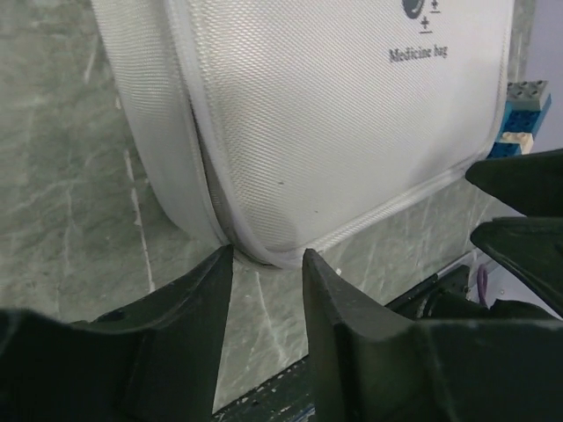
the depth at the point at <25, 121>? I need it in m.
0.161 m
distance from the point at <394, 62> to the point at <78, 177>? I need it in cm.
17.2 cm
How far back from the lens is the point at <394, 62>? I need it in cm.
17.0 cm
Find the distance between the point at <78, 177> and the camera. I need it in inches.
7.1 in
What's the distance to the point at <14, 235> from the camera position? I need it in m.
0.168 m
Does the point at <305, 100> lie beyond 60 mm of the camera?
yes
